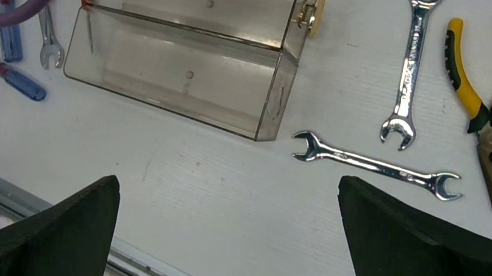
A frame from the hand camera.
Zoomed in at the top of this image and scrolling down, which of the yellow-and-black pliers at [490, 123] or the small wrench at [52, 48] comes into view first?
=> The small wrench.
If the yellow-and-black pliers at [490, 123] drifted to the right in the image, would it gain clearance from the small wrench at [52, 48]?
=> Yes.
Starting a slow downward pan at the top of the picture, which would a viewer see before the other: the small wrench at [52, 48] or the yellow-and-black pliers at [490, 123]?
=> The small wrench.
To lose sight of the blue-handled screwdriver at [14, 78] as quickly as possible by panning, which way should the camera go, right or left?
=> Right.
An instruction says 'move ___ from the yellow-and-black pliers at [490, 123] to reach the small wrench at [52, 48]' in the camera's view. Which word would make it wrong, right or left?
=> Right.
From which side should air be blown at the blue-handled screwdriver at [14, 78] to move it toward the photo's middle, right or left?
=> Left.
